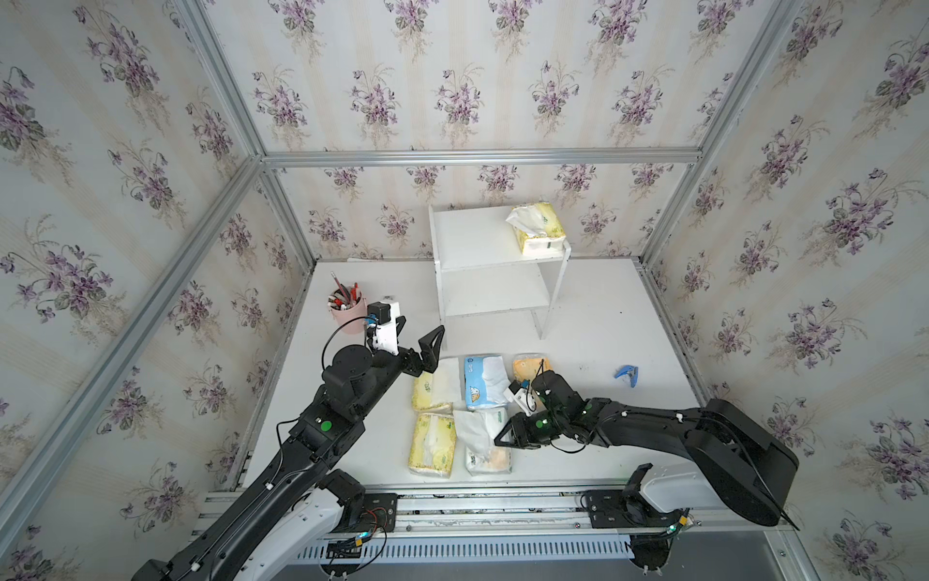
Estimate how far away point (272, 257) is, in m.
1.043
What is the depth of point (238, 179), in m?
0.858
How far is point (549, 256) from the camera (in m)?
0.765
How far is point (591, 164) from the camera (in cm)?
102.2
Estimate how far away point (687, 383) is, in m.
0.946
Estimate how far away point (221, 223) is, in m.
0.772
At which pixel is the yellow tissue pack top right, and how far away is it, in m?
(538, 229), 0.769 m
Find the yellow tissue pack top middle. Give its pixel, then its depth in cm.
(433, 444), 79.0 cm
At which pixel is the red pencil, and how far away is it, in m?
(345, 292), 0.996 m
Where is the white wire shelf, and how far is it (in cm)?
(482, 269), 76.2 cm
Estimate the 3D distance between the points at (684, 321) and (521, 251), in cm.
65.7
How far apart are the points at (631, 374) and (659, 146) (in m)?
0.625
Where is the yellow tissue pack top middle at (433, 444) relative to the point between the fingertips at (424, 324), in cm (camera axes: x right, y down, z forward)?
0.9, 27.8, 9.6
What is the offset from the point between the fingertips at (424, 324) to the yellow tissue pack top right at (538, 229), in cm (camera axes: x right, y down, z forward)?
23.8, -20.0, 7.5
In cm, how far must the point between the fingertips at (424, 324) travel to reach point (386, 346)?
10.6
